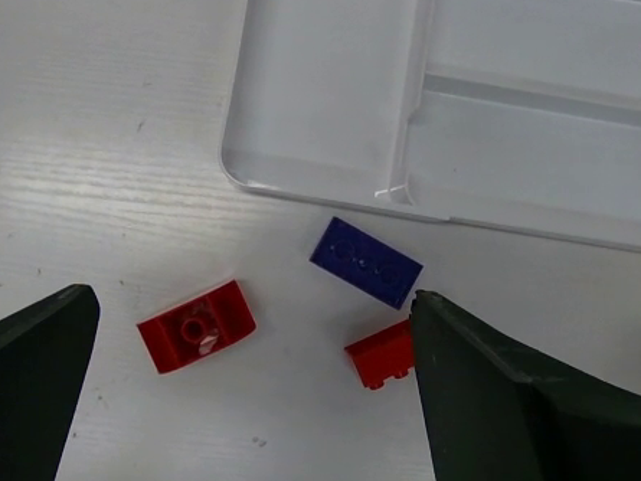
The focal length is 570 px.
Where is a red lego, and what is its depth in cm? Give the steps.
Location: (206, 324)
Opposite edges: (148, 351), (246, 306)
Apparent size = √((246 - 148)² + (351 - 306)²) = 108 px
Actual size ≈ 6.2 cm
Depth = focal length × actual size / apparent size = 570 × 6.2 / 108 = 32.7 cm
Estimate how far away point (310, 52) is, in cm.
35.4
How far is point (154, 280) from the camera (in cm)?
35.2
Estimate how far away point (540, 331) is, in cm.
36.1
